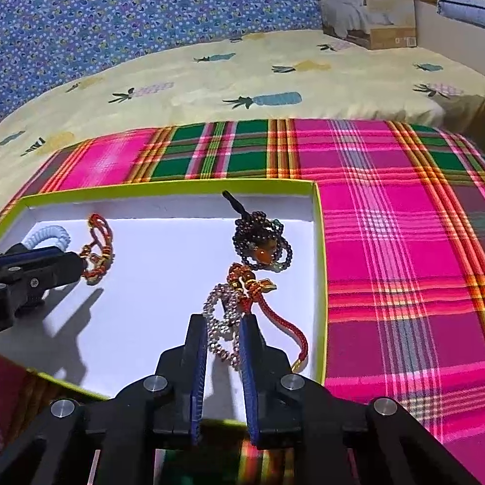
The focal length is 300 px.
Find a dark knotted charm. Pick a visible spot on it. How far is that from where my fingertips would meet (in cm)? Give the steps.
Where the fingertips would meet: at (223, 332), depth ≈ 12.9 cm
Dark knotted charm: at (259, 243), depth ≈ 18.6 cm
Forward = object depth - fingertip depth = 18.6 - 12.9 = 5.7 cm
Right of the fingertips ≈ 2.3 cm
Down from the fingertips ≈ -4.0 cm
Total distance = √(forward² + right² + down²) = √(5.7² + 2.3² + (-4.0)²) = 7.3 cm
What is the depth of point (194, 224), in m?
0.226
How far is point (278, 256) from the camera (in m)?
0.187
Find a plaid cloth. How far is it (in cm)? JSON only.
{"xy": [449, 314], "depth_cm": 13.8}
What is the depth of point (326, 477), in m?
0.044
